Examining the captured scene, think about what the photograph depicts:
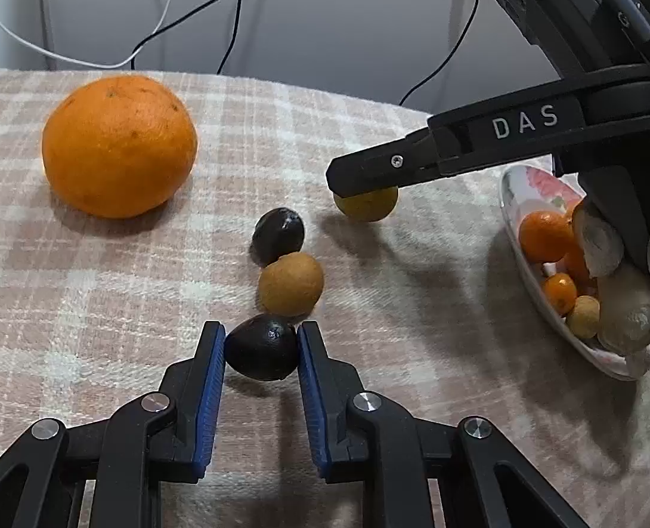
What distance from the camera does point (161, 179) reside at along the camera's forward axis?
0.446 feet

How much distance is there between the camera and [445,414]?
0.469 feet

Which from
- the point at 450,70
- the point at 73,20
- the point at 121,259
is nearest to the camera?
the point at 121,259

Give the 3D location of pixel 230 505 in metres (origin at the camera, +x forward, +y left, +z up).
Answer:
(0.097, 0.027, -0.079)

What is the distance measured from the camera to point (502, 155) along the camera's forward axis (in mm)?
96

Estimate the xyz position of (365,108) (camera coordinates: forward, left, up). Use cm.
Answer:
(28.5, -3.7, 12.7)

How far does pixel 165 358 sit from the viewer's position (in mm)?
120

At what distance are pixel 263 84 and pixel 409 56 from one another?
0.270 metres

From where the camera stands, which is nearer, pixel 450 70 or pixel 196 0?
pixel 196 0

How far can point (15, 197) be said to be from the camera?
0.133m

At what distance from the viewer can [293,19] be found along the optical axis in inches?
14.09

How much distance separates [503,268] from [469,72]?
1.236 feet

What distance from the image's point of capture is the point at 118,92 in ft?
0.400

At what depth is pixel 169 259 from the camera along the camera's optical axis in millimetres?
146

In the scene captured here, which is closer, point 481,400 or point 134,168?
point 134,168

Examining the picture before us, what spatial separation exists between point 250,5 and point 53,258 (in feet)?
1.177

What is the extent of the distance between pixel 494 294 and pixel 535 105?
0.137m

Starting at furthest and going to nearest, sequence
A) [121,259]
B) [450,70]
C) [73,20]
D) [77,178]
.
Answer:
[450,70] > [73,20] > [121,259] > [77,178]

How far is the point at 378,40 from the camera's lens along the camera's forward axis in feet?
1.306

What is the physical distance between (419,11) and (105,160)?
1.403 feet

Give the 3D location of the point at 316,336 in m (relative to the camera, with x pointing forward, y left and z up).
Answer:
(0.113, 0.002, -0.023)

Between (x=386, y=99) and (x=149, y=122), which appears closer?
(x=149, y=122)

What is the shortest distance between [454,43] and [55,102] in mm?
471
